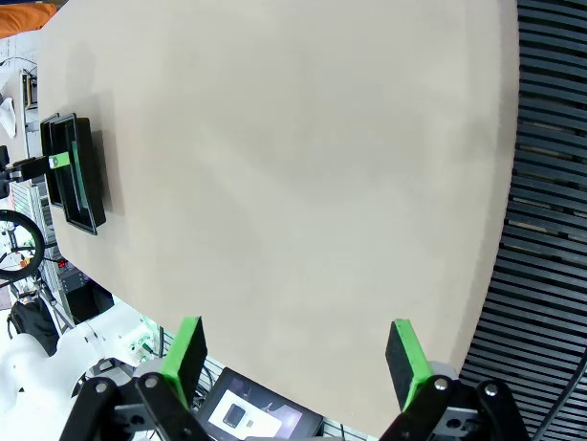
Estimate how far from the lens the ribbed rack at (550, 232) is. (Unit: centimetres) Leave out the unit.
17.5

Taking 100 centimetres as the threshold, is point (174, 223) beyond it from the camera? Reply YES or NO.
NO

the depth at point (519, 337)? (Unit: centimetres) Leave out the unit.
19.7

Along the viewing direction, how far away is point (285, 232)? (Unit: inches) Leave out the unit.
12.4

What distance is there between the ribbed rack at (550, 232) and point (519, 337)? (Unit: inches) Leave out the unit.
3.1

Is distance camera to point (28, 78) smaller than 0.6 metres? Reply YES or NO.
NO

